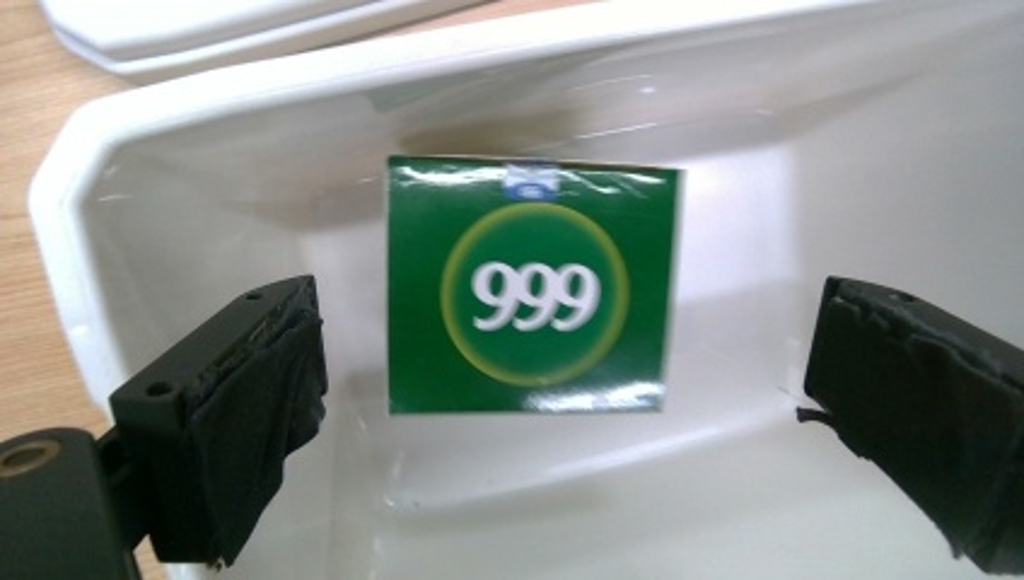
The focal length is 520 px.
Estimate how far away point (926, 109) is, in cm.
19.3
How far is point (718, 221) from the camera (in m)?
0.245
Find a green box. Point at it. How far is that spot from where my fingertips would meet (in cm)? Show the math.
Where the fingertips would meet: pixel (559, 320), depth ≈ 11.2 cm
Green box: pixel (532, 240), depth ≈ 15.5 cm
Forward = object depth - fingertip depth = 15.5 - 11.2 = 4.3 cm
Right of the fingertips ≈ -0.4 cm
Down from the fingertips ≈ -2.1 cm
Straight-line distance = √(forward² + right² + down²) = √(4.3² + (-0.4)² + (-2.1)²) = 4.8 cm
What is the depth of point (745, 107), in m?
0.237
